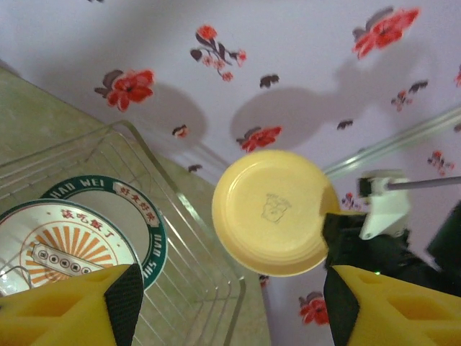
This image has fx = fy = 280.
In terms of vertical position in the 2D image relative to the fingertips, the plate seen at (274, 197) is further up.
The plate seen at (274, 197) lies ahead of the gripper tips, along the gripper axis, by 31 cm.
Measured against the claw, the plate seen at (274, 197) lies right.
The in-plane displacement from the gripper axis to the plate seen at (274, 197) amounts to 6 cm right and 18 cm down.
